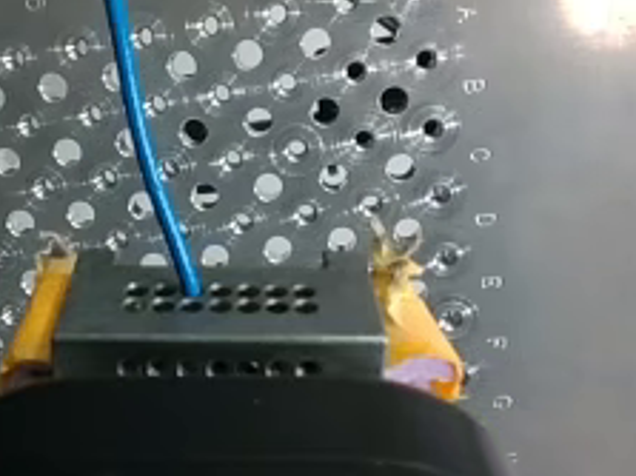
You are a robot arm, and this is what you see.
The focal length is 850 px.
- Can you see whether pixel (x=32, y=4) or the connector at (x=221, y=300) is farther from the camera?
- Pixel (x=32, y=4).
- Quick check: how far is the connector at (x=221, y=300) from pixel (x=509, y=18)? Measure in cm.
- 16.1 cm.
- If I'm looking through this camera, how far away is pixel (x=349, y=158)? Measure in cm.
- 25.9 cm.
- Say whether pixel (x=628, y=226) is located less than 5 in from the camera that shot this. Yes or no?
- No.
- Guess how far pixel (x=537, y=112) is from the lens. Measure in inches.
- 10.1 in.
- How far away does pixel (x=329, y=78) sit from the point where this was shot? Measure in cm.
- 25.3 cm.
